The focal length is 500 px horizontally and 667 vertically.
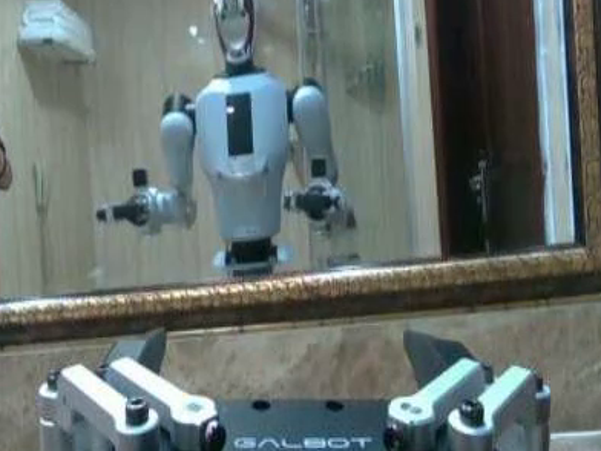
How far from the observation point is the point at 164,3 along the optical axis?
301.0cm

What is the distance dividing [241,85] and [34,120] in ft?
5.152

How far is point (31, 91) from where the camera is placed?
8.002ft

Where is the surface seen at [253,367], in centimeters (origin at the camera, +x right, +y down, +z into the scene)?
(-6.2, 13.6, 64.5)

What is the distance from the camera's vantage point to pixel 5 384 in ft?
1.758

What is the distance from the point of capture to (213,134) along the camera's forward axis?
1.459 metres

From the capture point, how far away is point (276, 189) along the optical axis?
1.495m

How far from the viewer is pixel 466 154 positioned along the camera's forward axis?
5.644 ft

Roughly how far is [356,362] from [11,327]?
410 mm

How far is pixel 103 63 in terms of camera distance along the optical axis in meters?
3.033

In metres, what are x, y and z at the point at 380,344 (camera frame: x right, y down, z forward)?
(0.100, 0.112, 0.649)

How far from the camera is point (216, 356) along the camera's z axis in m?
0.638

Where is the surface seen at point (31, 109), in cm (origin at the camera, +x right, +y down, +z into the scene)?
(-138.9, -44.5, 243.1)

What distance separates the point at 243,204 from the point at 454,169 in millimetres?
744

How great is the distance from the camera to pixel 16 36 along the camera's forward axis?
2.329m
